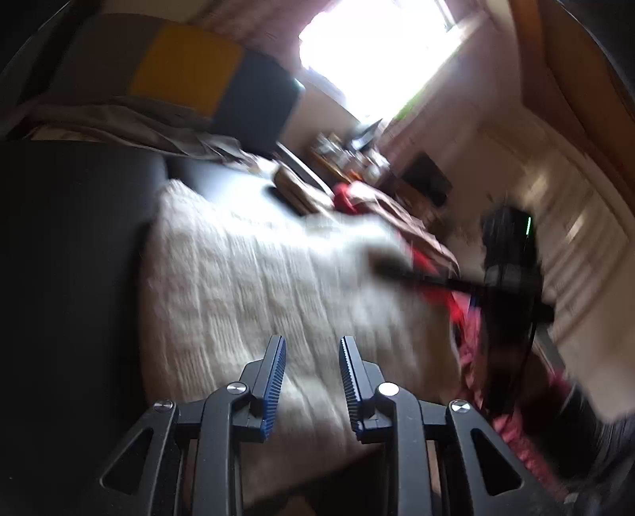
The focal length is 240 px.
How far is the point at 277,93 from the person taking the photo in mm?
873

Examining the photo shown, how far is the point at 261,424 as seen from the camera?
6.7cm

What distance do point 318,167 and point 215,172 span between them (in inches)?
42.55

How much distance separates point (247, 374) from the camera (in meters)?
0.09

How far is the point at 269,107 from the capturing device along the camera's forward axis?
0.90 meters

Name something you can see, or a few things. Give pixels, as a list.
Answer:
- white knitted sweater [254,278]

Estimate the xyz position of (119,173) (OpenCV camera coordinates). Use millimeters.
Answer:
(-289, -154, 263)

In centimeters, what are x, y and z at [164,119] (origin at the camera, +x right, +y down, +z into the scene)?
(-49.9, -53.4, 60.1)

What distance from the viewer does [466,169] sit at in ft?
8.01

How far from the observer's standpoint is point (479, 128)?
219.7 centimetres

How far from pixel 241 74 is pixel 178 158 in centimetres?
67.5

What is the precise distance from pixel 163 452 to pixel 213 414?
0.02m

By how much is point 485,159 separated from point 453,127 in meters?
0.71

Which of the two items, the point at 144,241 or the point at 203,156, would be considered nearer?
the point at 144,241

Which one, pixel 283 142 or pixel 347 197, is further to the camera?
pixel 283 142

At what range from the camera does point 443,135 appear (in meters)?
2.08

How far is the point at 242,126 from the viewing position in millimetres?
874

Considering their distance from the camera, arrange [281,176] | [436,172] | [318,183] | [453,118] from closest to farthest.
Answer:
[281,176] → [318,183] → [453,118] → [436,172]
